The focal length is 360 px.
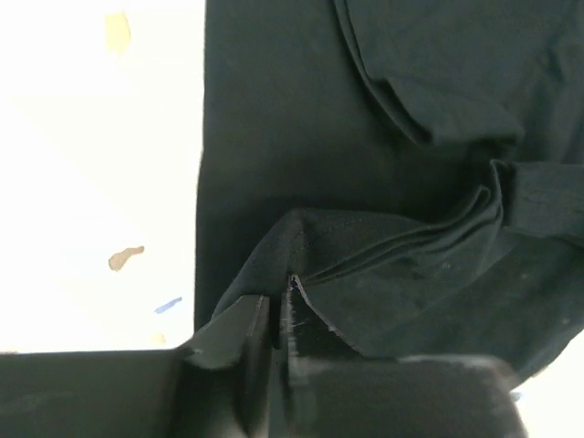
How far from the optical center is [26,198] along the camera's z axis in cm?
15.3

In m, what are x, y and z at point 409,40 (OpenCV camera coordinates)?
(0.055, -0.090, 0.174)

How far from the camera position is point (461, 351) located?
242 millimetres

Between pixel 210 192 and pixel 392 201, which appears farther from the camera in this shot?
pixel 392 201

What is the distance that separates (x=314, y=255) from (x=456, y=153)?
102 millimetres

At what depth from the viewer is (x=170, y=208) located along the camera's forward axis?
17.3 cm

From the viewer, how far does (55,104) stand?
0.147 m

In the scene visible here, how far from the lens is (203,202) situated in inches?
6.87

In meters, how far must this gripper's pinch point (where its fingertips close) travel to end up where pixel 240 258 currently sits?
0.041

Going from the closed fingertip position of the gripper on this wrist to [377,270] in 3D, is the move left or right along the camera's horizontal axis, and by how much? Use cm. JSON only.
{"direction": "right", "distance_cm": 5.0}

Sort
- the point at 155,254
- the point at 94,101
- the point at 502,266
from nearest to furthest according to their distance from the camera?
the point at 94,101 → the point at 155,254 → the point at 502,266

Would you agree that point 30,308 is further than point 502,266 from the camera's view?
No

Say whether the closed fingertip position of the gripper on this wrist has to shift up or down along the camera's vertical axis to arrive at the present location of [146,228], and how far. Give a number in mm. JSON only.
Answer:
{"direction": "up", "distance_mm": 21}

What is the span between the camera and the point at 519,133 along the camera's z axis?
0.202m

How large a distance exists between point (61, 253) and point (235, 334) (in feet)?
0.406

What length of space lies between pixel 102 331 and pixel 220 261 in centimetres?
6.9

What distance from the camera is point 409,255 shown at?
0.606ft

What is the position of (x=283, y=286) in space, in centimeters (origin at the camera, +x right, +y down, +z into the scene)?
(-0.5, 2.2, 12.3)

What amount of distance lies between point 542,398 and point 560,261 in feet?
0.526

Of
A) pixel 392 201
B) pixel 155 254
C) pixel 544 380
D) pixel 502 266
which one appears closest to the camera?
pixel 155 254

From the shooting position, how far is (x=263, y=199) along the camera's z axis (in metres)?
0.177

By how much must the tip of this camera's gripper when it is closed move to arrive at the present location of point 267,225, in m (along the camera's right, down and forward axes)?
(-0.007, -0.022, 0.032)

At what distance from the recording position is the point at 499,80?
0.643 ft

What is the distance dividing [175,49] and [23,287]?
0.129 meters

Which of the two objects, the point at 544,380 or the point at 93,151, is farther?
the point at 544,380

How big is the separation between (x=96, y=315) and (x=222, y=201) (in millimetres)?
85

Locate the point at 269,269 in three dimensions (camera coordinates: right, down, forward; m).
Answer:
(-0.011, 0.019, 0.140)
